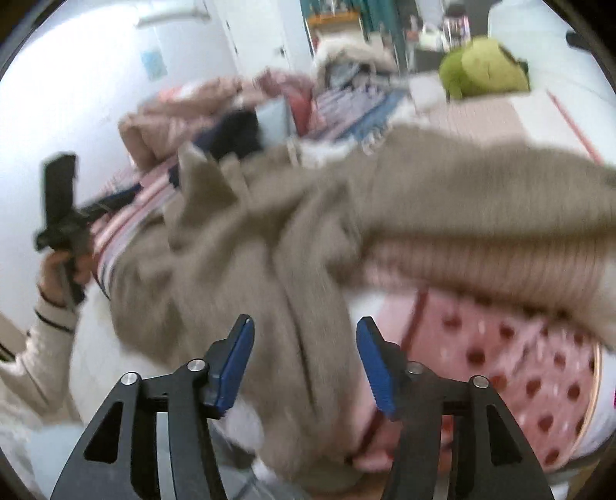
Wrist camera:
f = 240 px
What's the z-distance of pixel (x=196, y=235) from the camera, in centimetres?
34.3cm
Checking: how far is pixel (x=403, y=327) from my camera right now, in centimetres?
19.7cm
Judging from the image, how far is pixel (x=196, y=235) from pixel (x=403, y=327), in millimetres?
313mm
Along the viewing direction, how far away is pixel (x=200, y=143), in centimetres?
51.9cm
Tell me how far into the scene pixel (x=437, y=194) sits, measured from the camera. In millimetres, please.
187mm
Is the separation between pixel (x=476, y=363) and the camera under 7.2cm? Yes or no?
no
